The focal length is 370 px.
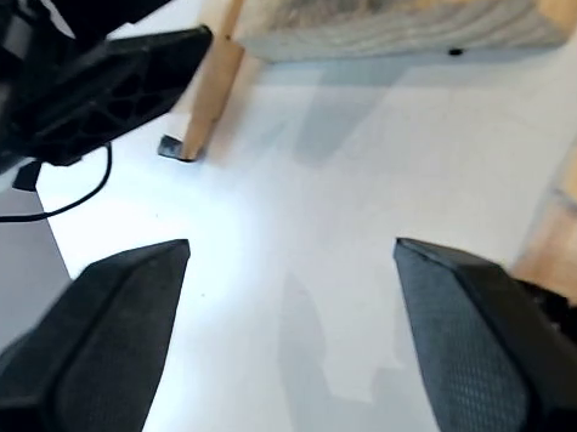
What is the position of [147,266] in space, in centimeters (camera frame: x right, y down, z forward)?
(-2.9, 1.0, 7.4)

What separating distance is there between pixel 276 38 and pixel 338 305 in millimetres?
122

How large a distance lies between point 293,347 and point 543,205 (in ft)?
0.33

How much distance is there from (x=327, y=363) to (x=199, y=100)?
17.1cm

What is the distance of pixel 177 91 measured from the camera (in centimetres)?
13.4

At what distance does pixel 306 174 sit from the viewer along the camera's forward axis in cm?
16.7

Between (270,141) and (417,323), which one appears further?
(270,141)

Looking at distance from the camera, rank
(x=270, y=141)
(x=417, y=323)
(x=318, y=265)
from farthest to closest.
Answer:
(x=270, y=141), (x=318, y=265), (x=417, y=323)

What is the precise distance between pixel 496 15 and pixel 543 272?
68 mm

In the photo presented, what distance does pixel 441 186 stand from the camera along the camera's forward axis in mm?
120

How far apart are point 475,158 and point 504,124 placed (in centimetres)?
1.2

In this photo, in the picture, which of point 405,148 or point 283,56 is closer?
point 405,148

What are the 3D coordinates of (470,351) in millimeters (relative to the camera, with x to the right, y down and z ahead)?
(31, 23, 62)

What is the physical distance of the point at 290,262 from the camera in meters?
0.16

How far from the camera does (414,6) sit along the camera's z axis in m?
0.11

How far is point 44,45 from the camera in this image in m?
0.16

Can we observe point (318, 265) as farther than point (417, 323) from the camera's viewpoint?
Yes

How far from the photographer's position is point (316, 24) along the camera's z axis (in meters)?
0.14

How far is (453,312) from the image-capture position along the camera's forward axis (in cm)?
6.8

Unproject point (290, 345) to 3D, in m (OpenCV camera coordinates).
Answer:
(0.001, 0.054, 0.150)

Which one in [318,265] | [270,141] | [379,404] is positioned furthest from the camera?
[270,141]

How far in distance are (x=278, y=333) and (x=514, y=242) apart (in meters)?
0.10

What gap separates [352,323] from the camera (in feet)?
0.43
